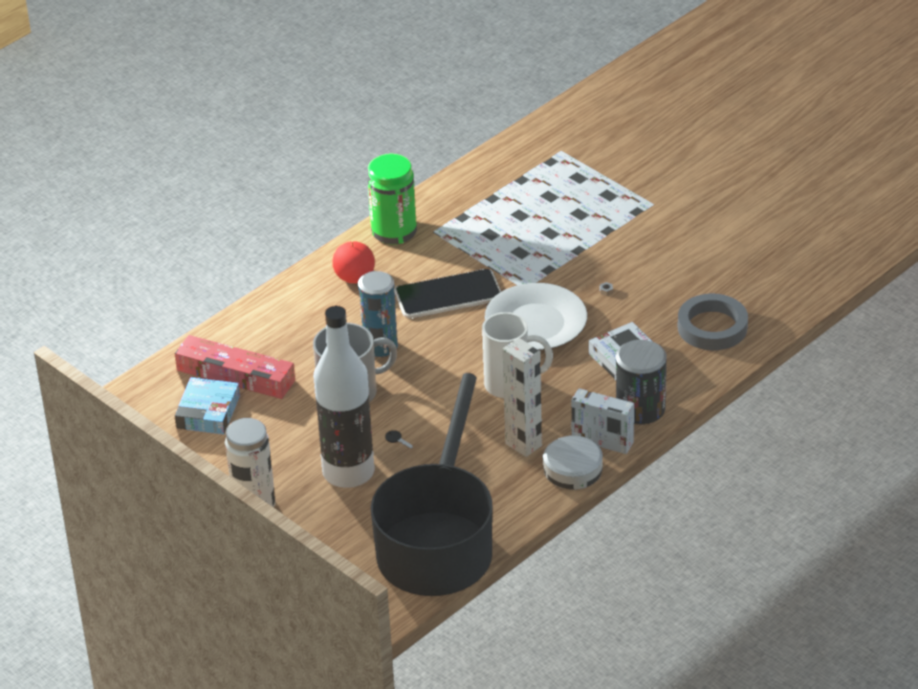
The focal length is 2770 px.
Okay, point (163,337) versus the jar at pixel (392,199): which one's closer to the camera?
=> jar at pixel (392,199)
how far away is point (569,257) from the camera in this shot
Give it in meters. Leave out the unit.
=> 4.39
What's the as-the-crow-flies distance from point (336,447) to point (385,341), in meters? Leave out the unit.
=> 0.24
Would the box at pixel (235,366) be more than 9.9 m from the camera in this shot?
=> Nope.
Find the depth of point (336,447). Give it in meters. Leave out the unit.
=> 3.96
